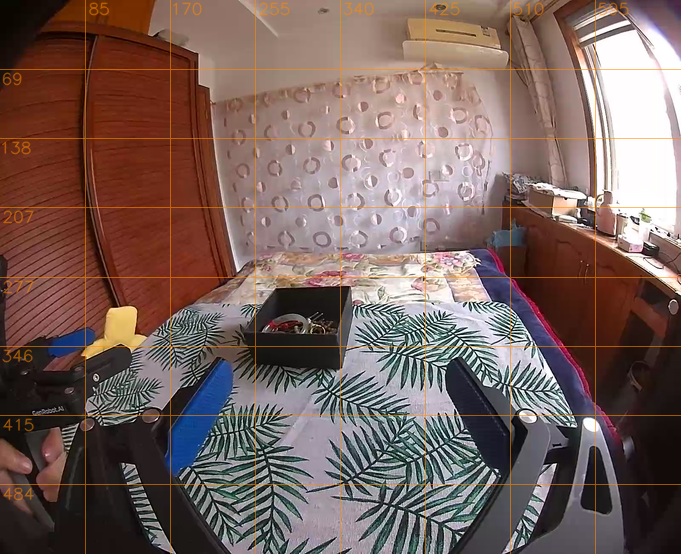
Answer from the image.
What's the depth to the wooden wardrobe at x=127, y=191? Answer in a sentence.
The camera sees the wooden wardrobe at x=127, y=191 at a depth of 0.73 meters.

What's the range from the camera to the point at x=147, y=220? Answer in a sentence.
Relative to the camera, the point at x=147, y=220 sits at a depth of 0.87 meters.

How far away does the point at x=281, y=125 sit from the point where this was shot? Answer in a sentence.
The point at x=281, y=125 lies at roughly 1.86 meters from the camera.

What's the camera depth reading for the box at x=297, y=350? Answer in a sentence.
The distance from the camera to the box at x=297, y=350 is 0.32 meters.

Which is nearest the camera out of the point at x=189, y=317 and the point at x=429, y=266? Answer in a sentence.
Of the point at x=189, y=317 and the point at x=429, y=266, the one in front from the camera's view is the point at x=189, y=317.

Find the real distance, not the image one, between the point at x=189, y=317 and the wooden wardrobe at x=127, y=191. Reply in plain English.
Straight-line distance, the point at x=189, y=317 to the wooden wardrobe at x=127, y=191: 0.73 meters.

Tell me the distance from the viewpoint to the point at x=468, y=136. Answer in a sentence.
The camera sees the point at x=468, y=136 at a depth of 1.65 meters.

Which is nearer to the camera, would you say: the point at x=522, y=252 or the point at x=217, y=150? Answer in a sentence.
Looking at the point at x=522, y=252 and the point at x=217, y=150, the camera sits closer to the point at x=522, y=252.

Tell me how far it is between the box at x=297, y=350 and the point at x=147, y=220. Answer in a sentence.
The 3D distance between the box at x=297, y=350 and the point at x=147, y=220 comes to 1.01 meters.

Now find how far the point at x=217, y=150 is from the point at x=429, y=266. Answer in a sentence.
The direct distance between the point at x=429, y=266 and the point at x=217, y=150 works out to 2.09 meters.

